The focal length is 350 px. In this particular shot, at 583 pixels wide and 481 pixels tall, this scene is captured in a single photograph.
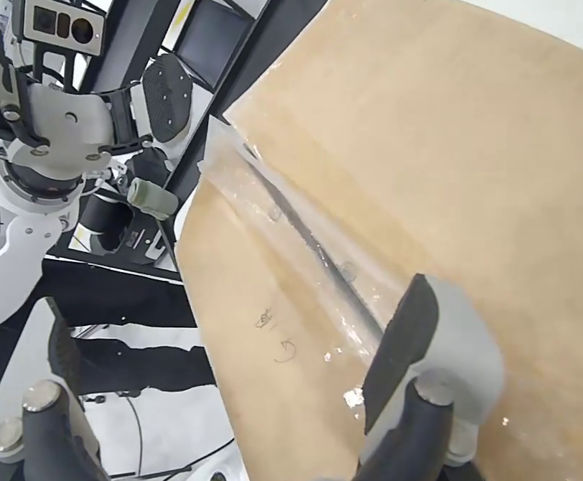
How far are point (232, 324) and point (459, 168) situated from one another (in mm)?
154

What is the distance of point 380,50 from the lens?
0.646ft

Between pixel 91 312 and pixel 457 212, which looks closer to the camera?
pixel 457 212

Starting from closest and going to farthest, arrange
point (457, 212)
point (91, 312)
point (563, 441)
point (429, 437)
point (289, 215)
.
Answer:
point (429, 437)
point (563, 441)
point (457, 212)
point (289, 215)
point (91, 312)

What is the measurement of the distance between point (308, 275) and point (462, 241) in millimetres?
78

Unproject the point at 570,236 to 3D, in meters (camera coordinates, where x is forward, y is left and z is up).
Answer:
(0.124, -0.092, 0.001)

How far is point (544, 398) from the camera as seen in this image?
0.381 ft

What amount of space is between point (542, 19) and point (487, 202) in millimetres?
271

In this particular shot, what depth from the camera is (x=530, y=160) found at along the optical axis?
138 mm

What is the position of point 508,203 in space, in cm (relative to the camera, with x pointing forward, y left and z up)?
(13.9, -8.0, 1.3)

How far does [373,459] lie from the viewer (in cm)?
6.4

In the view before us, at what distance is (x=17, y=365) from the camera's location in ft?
0.254

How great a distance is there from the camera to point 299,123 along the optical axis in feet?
0.733

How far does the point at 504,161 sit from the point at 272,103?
15.3 cm

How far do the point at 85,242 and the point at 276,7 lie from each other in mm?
1069

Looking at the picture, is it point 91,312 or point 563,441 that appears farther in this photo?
point 91,312

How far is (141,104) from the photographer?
0.246 meters

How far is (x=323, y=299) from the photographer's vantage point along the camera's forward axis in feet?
0.596

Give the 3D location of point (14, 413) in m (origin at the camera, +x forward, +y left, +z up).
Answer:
(0.067, 0.061, -0.039)

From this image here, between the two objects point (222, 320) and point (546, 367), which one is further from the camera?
point (222, 320)

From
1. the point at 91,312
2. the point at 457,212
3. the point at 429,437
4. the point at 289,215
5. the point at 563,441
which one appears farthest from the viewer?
the point at 91,312

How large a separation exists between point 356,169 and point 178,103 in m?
0.137

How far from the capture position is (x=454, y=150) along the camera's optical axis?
0.157 metres
